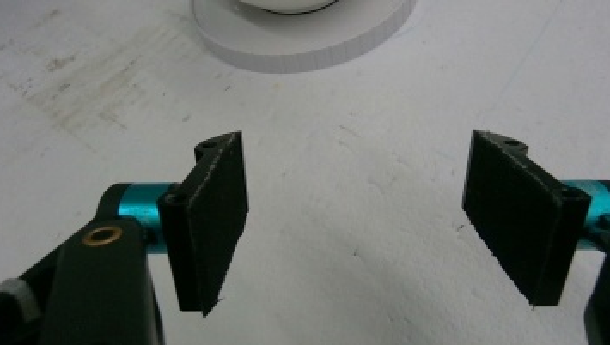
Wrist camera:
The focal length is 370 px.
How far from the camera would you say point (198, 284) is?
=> approx. 8.0 centimeters
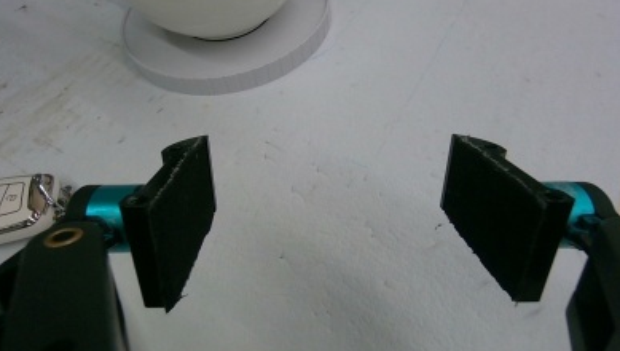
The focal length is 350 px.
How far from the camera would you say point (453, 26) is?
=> approx. 26.2 centimeters
